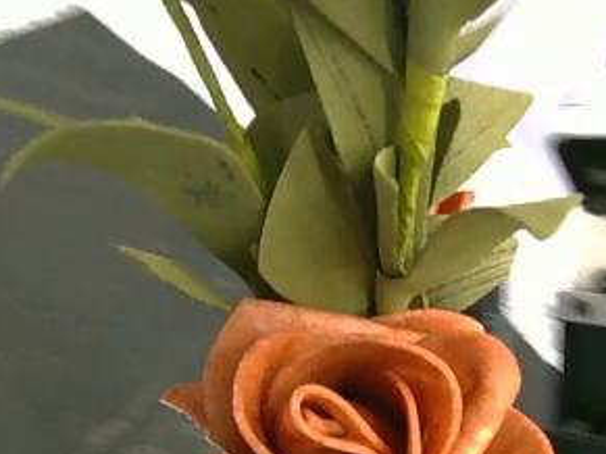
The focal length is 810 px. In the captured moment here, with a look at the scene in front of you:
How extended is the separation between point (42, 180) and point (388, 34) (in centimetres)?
47.8

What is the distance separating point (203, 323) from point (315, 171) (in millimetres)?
421

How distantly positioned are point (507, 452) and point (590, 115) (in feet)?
0.516

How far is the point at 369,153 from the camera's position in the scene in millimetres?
99

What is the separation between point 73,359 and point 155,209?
0.452 feet

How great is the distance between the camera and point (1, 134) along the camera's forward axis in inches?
21.74

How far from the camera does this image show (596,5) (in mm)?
788

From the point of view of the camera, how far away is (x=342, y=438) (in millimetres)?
88

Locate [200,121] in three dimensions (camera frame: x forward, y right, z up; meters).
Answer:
(0.644, -0.077, 0.079)

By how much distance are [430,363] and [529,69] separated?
80.8 cm

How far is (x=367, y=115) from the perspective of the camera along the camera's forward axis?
0.098m

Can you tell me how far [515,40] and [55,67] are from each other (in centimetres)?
46.9

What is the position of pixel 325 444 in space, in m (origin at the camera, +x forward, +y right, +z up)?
(0.087, 0.003, -0.024)

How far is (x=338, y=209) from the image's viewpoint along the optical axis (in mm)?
102

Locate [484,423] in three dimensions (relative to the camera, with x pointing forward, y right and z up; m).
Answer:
(0.090, 0.021, -0.022)

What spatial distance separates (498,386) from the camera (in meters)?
0.092

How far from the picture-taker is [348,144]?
9.9cm

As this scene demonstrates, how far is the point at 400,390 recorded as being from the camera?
0.091 metres
